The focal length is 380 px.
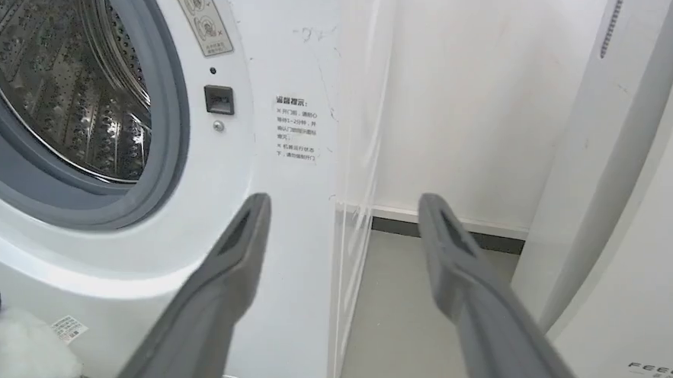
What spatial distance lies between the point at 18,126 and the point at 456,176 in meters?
0.758

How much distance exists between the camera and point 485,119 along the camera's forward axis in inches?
29.24

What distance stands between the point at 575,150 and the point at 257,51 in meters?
0.481

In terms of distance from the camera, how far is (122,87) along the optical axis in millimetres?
601

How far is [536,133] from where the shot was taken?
732 mm

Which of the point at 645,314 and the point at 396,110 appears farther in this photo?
the point at 396,110

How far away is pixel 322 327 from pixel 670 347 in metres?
0.497

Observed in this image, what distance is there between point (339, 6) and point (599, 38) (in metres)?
0.441

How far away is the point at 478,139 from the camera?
76.7 centimetres

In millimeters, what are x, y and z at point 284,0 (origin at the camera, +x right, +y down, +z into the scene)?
(-32, -116, 230)

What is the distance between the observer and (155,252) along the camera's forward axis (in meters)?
0.407

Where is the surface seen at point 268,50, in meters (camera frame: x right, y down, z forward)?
(-0.045, -0.092, 0.247)

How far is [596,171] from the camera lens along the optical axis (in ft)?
1.513

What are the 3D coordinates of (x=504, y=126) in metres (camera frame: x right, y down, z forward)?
(0.334, -0.123, 0.741)

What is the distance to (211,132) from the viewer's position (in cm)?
31.3

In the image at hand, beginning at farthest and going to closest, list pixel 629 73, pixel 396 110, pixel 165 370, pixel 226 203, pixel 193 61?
pixel 396 110, pixel 629 73, pixel 226 203, pixel 193 61, pixel 165 370

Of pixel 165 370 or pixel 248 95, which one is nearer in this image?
pixel 165 370

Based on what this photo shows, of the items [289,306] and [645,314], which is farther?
[645,314]

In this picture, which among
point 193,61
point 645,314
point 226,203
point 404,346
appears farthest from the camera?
point 404,346

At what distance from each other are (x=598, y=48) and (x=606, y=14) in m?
0.042

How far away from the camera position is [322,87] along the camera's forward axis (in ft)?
0.826

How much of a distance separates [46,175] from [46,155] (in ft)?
0.121

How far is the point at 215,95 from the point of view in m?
0.294
